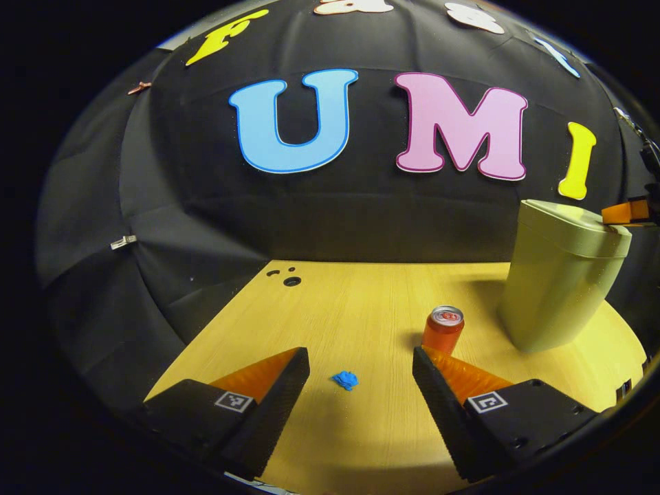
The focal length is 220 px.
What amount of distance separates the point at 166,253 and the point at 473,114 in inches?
39.96

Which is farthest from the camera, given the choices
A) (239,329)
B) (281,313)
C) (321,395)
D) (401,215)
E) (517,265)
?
(401,215)

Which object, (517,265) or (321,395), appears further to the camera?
(517,265)

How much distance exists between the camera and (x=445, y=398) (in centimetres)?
7.0

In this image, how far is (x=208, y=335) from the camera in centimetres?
41.6

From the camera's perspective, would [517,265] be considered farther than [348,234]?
No

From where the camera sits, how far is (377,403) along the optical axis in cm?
24.8

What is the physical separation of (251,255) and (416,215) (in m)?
0.545

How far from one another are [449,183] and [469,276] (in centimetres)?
32.2

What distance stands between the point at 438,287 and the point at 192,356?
635 mm

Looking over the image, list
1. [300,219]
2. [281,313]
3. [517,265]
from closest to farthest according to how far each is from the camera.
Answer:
[517,265], [281,313], [300,219]

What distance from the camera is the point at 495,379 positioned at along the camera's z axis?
7.2cm

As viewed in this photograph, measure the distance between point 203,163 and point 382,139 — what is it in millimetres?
525

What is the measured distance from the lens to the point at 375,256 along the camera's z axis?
0.666m

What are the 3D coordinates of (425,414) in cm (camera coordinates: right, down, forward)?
(12.9, 27.5, 20.7)

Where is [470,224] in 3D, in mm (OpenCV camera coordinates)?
(390, -78, 524)

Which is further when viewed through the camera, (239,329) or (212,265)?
(212,265)

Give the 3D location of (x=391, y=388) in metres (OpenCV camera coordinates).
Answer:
(0.090, 0.254, 0.271)

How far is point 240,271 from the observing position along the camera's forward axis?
0.752 metres

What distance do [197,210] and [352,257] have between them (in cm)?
55.4

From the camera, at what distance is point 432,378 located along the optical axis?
9.3cm

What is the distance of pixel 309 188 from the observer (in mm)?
562

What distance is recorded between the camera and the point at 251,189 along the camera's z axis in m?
0.587
